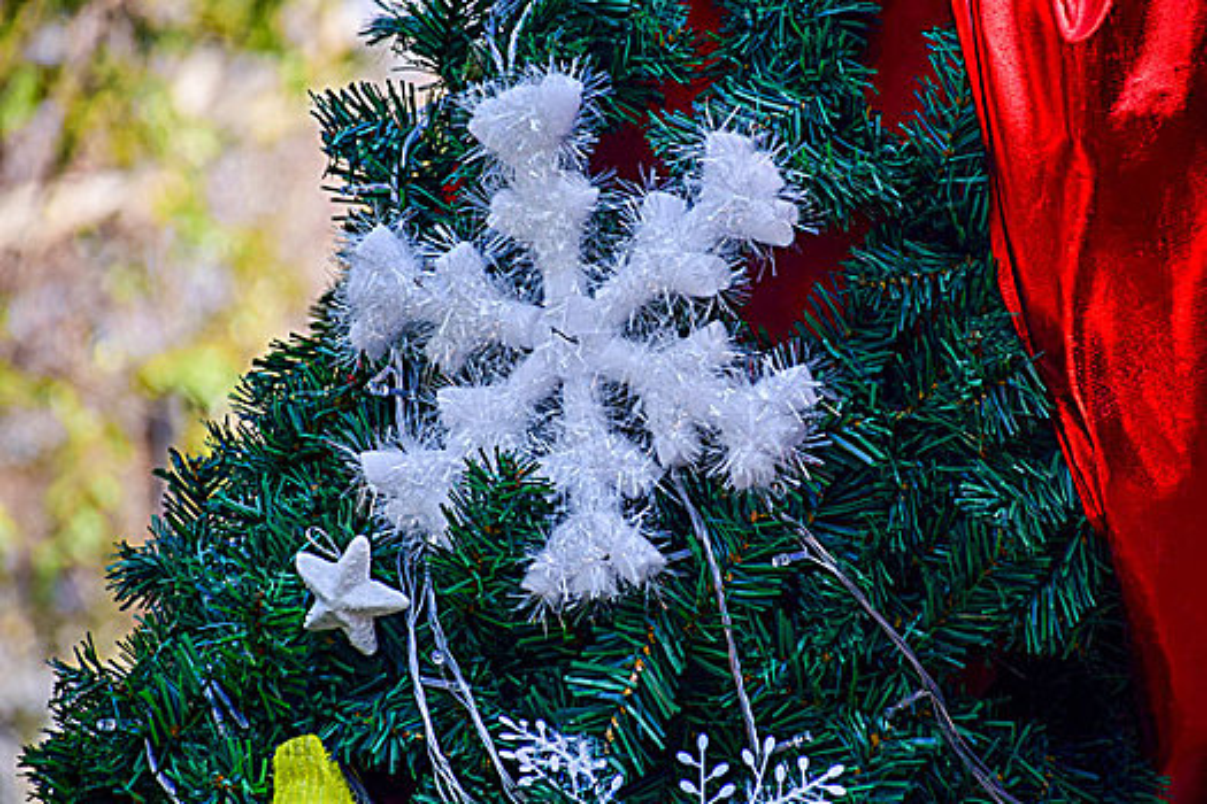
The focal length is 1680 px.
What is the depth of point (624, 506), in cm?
93.6
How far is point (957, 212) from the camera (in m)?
0.95
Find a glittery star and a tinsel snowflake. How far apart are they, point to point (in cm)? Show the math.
Glittery star: pixel (348, 596), depth ≈ 91.3 cm
Tinsel snowflake: pixel (580, 343), depth ≈ 95.1 cm
Offset in the image plane ≈ 18.7 cm
Depth offset = 95.1 − 91.3 = 3.8 cm
Straight-line distance = √(offset in the image plane² + depth offset²) = √(18.7² + 3.8²) = 19.1 cm
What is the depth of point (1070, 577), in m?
0.90
